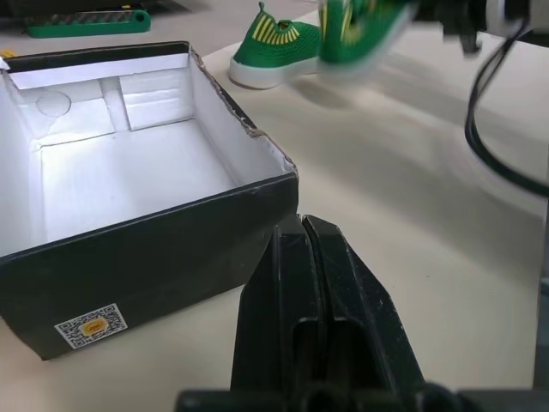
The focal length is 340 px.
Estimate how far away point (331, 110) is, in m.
0.33
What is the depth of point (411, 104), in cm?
35.7
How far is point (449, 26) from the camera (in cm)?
25.5
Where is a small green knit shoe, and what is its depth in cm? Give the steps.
Position in the image: (277, 51)
Opposite edges: (263, 88), (293, 21)
Span in the image = sqrt((293 - 263)^2 + (88 - 21)^2) = 73 px
Actual span: about 7.3 cm
Depth = focal length * actual span / span in the image = 340 * 7.3 / 73 = 34.0 cm
